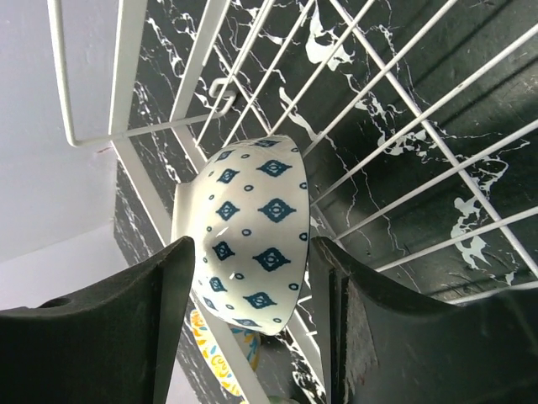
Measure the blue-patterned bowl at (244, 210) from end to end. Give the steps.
True size: about 9.1 cm
Endpoints: (240, 141), (240, 326)
Apparent size = 326 - 141 = 185 px
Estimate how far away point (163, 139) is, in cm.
45.9
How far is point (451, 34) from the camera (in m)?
0.157
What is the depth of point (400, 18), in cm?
17.1
